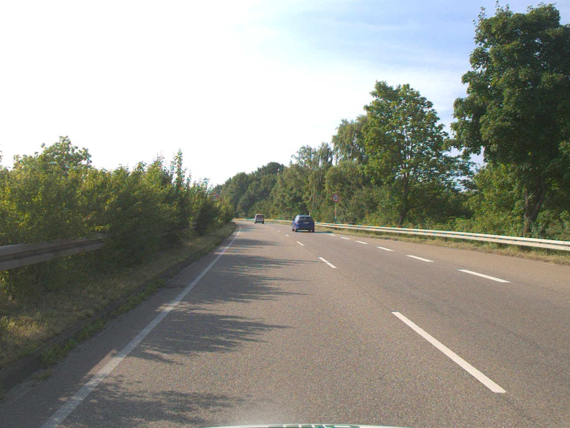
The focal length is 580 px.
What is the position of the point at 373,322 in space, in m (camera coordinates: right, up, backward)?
(1.29, -1.50, -8.35)

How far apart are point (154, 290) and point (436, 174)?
3133cm

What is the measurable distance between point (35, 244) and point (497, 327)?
21.3ft

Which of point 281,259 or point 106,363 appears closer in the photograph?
point 106,363

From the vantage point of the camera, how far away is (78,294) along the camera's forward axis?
8.88m

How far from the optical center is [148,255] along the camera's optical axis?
14.2 metres

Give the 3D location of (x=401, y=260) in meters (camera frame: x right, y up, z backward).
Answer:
(4.04, -1.54, -20.05)

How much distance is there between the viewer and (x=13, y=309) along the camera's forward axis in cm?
736

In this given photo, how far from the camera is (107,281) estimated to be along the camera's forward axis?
428 inches

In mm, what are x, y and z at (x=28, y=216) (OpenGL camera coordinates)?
(-3639, -32, -8149)

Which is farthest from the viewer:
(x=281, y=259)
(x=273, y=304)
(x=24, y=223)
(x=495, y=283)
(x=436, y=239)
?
(x=436, y=239)

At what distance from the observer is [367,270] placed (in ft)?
53.4

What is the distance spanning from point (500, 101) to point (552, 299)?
17.1m

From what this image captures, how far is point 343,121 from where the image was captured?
214 feet

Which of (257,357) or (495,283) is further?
(495,283)

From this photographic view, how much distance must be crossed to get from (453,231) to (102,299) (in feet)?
98.8

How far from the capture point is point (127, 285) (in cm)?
1063

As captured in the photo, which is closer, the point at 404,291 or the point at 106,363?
the point at 106,363

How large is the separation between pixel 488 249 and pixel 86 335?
2181 centimetres

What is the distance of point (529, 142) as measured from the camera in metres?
25.2

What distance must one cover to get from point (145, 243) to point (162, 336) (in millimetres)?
6565

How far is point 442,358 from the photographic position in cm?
630

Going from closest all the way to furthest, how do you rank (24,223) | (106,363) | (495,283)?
(106,363) → (24,223) → (495,283)
